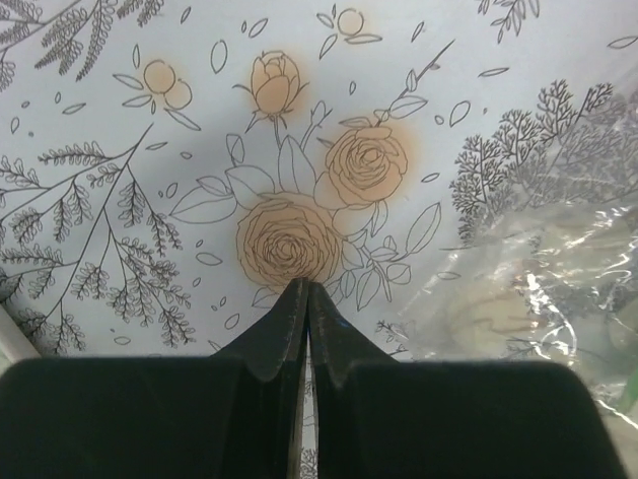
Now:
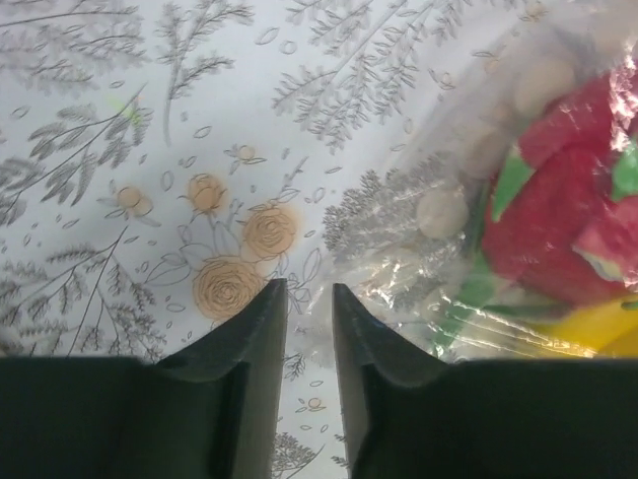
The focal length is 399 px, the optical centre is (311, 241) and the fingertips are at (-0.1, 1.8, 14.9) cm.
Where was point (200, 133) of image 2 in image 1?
out of view
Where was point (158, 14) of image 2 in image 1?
out of view
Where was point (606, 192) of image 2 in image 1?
out of view
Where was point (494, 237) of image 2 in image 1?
out of view
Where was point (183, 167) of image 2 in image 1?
[246, 37]
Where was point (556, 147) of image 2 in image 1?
out of view
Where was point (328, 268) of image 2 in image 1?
[448, 237]
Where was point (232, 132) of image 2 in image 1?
out of view
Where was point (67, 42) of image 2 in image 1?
out of view
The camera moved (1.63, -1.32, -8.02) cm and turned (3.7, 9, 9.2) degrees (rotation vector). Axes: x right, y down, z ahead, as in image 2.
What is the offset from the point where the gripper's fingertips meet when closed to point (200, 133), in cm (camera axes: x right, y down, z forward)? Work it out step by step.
Same point in image 1: out of view, so can't triangulate
Depth by eye ≈ 19.9 cm
Right of the camera = (x - centre x) · depth / focal length = (200 - 311) · 19.9 / 399 = -5.5 cm
Down from the camera = (y - centre y) · depth / focal length = (133 - 241) · 19.9 / 399 = -5.4 cm
Offset = (right, down, depth) - fingertips = (-5.5, -5.4, 19.9) - (-0.1, 1.8, 14.9) = (-5.4, -7.2, 5.0) cm
Between the fingers? no
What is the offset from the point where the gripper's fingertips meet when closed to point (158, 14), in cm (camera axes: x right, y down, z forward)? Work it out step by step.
Same point in image 1: out of view, so can't triangulate
Depth by eye ≈ 18.3 cm
Right of the camera = (x - centre x) · depth / focal length = (158 - 311) · 18.3 / 399 = -7.0 cm
Down from the camera = (y - centre y) · depth / focal length = (14 - 241) · 18.3 / 399 = -10.4 cm
Offset = (right, down, depth) - fingertips = (-7.0, -10.4, 18.3) - (-0.1, 1.8, 14.9) = (-6.9, -12.2, 3.4) cm
Between the fingers? no
